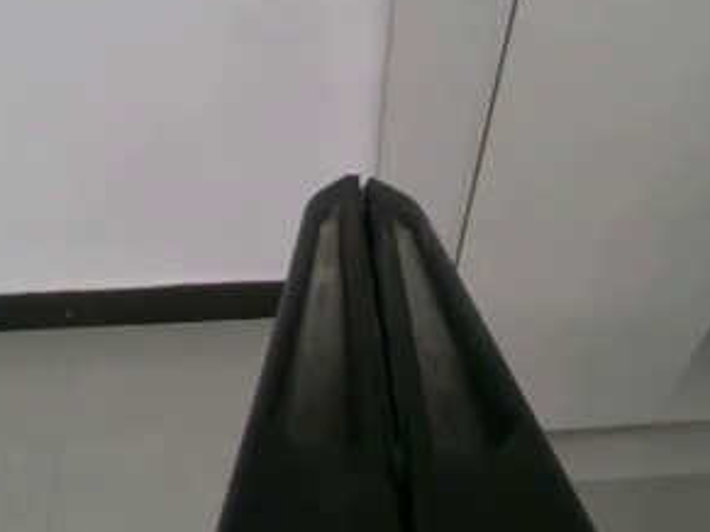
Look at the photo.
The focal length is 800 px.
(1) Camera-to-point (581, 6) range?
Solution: 42.3cm
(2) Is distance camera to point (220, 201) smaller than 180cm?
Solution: yes
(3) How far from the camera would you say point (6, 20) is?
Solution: 65.5cm
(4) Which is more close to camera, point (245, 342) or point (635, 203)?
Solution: point (635, 203)
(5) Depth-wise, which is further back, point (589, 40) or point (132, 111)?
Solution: point (132, 111)
